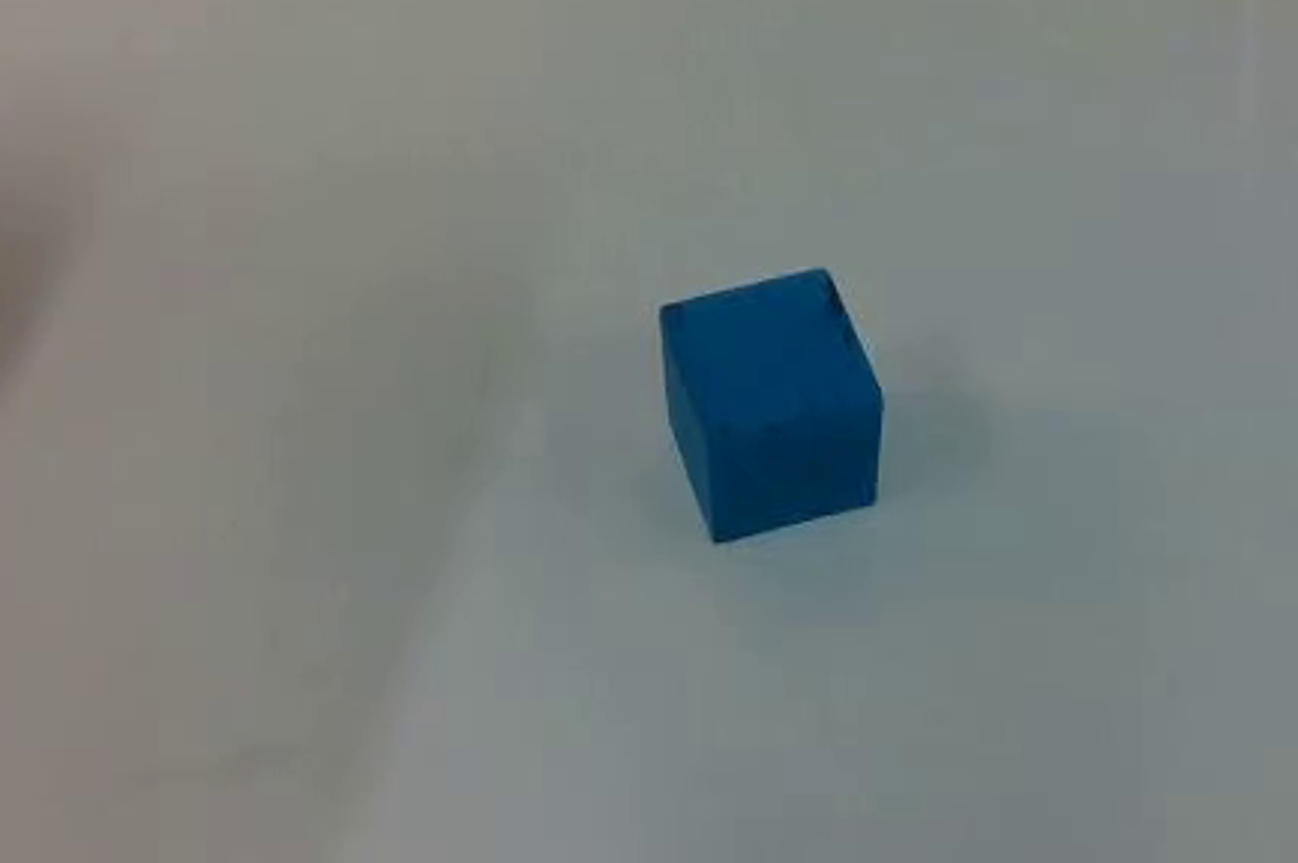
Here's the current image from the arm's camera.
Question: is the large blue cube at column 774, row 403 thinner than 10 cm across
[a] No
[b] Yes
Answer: [b] Yes

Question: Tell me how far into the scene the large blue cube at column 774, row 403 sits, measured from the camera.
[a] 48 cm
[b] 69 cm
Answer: [a] 48 cm

